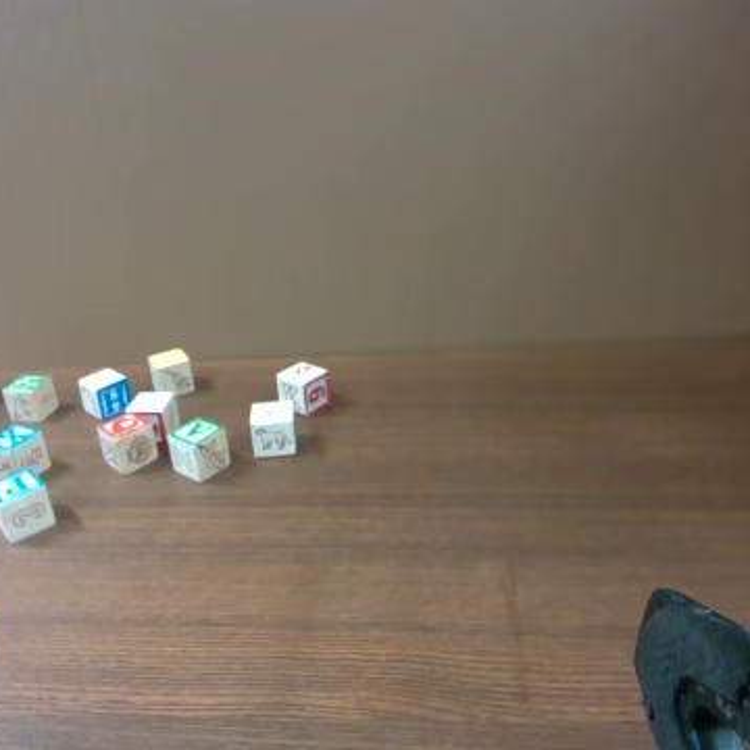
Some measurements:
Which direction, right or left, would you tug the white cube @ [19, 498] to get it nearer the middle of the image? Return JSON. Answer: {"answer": "right"}
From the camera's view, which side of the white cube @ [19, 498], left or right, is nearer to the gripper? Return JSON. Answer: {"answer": "right"}
